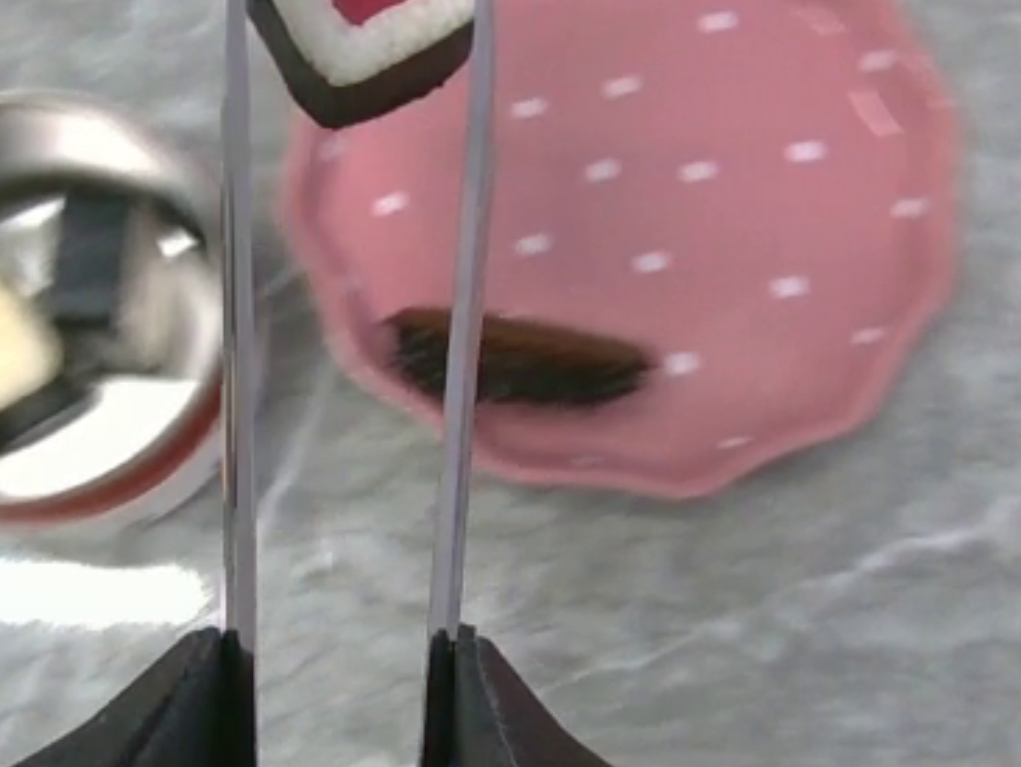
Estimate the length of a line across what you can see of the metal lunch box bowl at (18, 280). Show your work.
True size ≈ 11.3 cm
Edges: (18, 93), (18, 520)
Size in the image = 520 - 93 = 427 px
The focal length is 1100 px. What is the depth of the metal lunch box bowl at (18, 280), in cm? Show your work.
Depth = focal length * true size / size in the image = 1100 * 11.3 / 427 = 29.1 cm
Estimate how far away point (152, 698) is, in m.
0.116
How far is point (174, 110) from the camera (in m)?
0.347
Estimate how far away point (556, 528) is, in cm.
32.2
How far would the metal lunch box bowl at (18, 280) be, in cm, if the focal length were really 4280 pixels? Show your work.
Depth = focal length * true size / size in the image = 4280 * 11.3 / 427 = 113.3 cm
